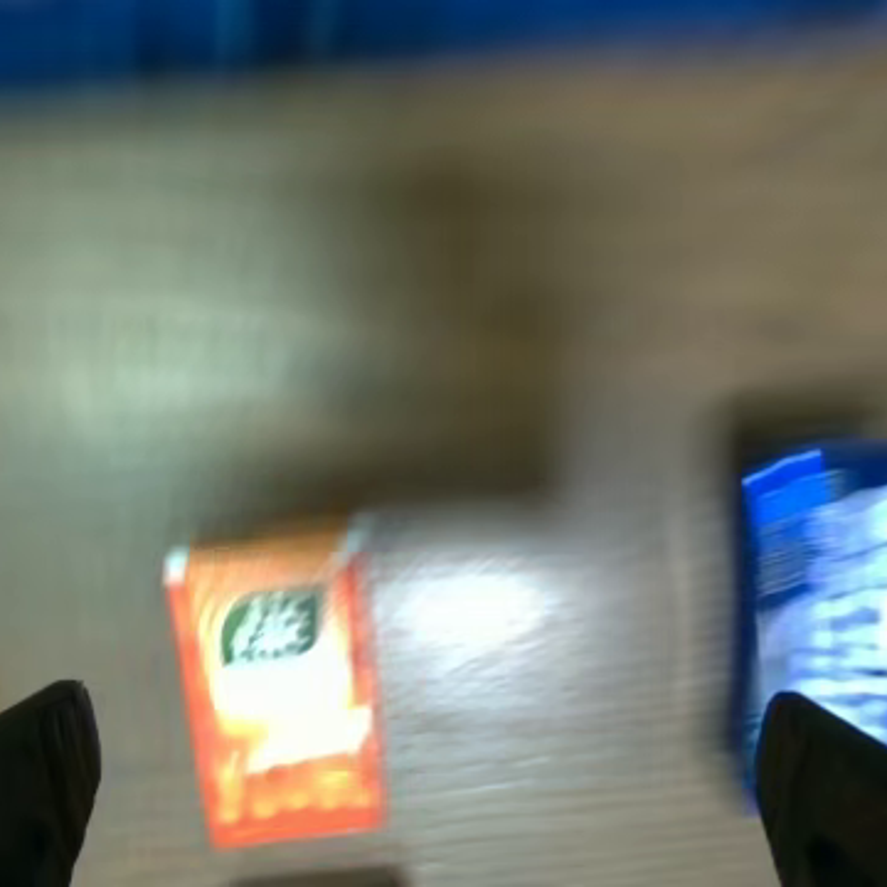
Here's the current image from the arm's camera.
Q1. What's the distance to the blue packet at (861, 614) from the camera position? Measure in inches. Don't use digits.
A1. six inches

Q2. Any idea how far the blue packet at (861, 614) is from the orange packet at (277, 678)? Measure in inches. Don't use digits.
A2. five inches

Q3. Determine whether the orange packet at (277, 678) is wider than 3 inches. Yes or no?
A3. no

